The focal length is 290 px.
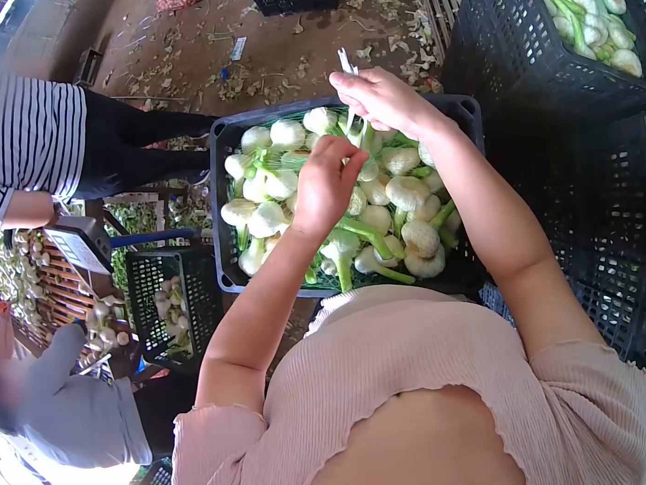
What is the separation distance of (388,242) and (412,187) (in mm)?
99

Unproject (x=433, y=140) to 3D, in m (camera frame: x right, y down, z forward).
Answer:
(0.104, -0.098, 0.247)

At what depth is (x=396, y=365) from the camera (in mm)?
204

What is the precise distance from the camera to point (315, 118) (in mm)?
402

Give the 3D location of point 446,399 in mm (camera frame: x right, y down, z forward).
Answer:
(86, 112, 167)

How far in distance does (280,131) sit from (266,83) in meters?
1.22

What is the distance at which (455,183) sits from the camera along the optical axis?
0.868 feet

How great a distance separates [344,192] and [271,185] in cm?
16.1

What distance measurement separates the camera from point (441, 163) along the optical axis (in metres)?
0.26

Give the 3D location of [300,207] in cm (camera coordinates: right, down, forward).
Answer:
(-2.5, -3.9, 32.0)

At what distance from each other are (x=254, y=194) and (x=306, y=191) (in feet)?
0.53

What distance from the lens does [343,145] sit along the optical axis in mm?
310

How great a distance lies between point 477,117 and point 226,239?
45.1 centimetres

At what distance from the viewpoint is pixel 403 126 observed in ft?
0.82

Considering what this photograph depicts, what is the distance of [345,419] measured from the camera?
0.18 metres

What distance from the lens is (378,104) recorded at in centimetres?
24.5

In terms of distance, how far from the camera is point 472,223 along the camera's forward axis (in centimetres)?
27.3
